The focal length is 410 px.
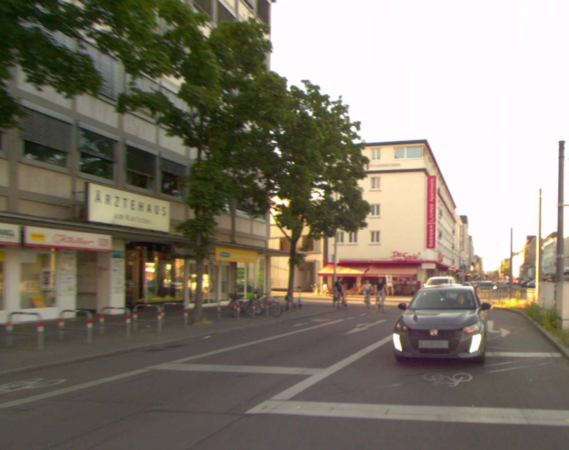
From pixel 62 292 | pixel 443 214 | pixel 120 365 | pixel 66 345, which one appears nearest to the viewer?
pixel 120 365

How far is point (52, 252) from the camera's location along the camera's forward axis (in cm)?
1428

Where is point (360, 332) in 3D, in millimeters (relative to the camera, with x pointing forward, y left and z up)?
(13017, -2532, -3519)

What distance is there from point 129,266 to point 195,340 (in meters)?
8.92

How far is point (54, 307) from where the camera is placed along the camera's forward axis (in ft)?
52.3

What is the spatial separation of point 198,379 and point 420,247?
119 ft

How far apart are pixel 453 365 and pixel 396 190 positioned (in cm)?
3581

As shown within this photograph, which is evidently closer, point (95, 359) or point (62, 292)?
point (95, 359)

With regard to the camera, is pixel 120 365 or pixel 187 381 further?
pixel 120 365

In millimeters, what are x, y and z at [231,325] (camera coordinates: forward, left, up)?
(15649, 1749, -3698)

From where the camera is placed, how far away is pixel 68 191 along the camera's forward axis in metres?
16.8

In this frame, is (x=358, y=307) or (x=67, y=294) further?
(x=358, y=307)

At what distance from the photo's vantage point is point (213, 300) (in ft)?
77.2

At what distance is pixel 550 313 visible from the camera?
1230 centimetres

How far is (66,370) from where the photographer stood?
909 centimetres

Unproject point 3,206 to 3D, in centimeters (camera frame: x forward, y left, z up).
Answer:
(1508, 782, 36)

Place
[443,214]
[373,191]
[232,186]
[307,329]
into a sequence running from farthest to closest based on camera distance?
1. [443,214]
2. [373,191]
3. [232,186]
4. [307,329]

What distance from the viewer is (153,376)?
319 inches

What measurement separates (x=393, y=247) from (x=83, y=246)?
3108 cm

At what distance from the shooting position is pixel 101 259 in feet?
59.0

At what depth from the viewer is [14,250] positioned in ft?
44.1

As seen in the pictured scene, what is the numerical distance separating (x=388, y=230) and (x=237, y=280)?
21874 millimetres

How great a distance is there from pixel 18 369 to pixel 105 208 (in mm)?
7408
